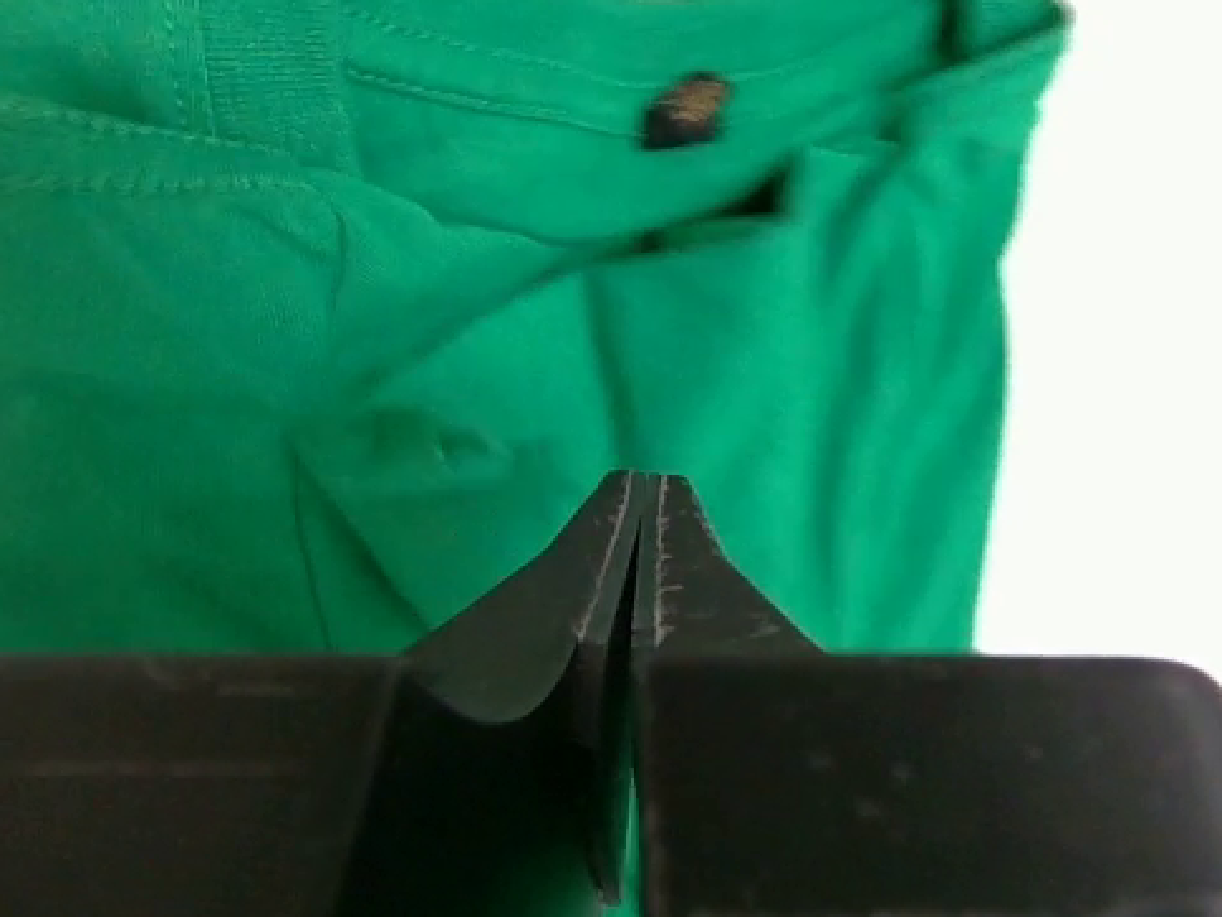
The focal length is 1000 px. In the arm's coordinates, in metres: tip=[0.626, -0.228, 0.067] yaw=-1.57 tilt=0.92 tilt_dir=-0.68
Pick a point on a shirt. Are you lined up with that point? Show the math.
Shirt: pixel (725, 246)
Where the gripper would land if lowered straight down: (465, 420)
Offset right in the picture ≈ 0.061 m
Offset up in the picture ≈ 0.031 m
Picture right, in the arm's axes = (cos(yaw), sin(yaw)) = (cos(-1.57), sin(-1.57)) = (0.001, -1.000)
Picture up, in the arm's axes = (-sin(yaw), cos(yaw)) = (1.000, 0.001)
Move = offset right × picture right + offset up × picture up = 0.061 × (0.001, -1.000) + 0.031 × (1.000, 0.001) = (0.031, -0.061) m
New position = tip + move = (0.626, -0.228) + (0.031, -0.061) = (0.657, -0.289) m
Distance to move = √(0.031² + (-0.061)²) = 0.068 m
Lined up (within 0.02 m)? 0.068 ≥ 0.02, so no
